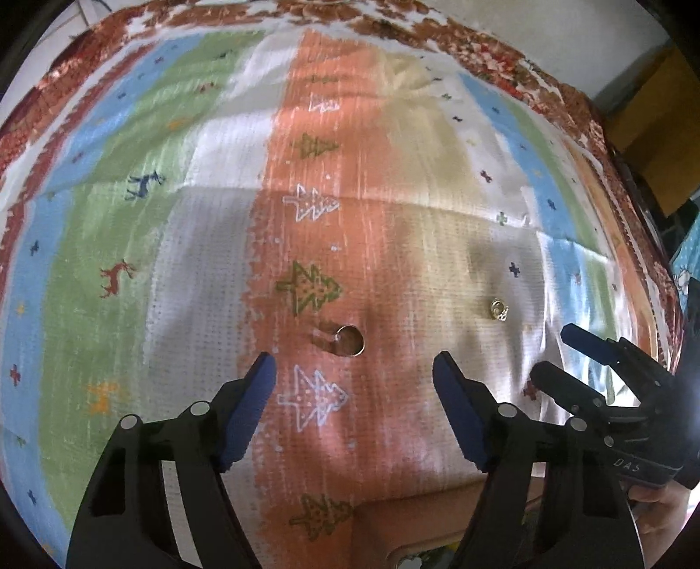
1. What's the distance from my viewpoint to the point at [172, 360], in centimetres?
12.9 cm
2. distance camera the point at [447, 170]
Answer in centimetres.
24.8 cm
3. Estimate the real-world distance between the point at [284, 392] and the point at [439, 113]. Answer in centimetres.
36.7 cm
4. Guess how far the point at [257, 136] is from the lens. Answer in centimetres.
20.1 cm
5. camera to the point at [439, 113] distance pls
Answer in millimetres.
294 mm
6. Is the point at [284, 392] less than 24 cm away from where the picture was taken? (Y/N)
Y
